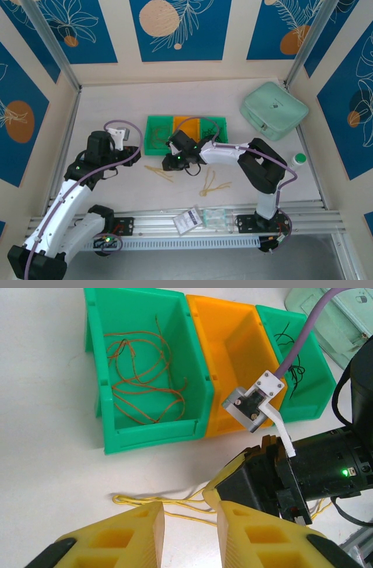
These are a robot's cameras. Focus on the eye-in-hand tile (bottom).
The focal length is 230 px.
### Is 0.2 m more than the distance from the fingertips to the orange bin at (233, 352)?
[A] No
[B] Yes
A

